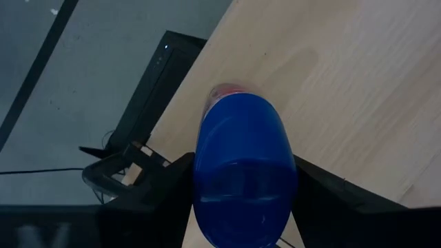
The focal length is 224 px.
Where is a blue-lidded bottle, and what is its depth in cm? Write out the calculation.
Location: (245, 165)
Endpoints: (194, 167), (295, 167)
Size in the image = 295 - 194 = 101 px
Physical size ≈ 3.8 cm
Depth = focal length · physical size / size in the image = 224 · 3.8 / 101 = 8.4 cm
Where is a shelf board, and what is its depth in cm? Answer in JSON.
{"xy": [344, 83], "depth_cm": 16.9}
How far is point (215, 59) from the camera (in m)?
0.176
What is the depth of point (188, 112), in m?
0.181
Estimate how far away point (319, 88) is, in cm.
17.1
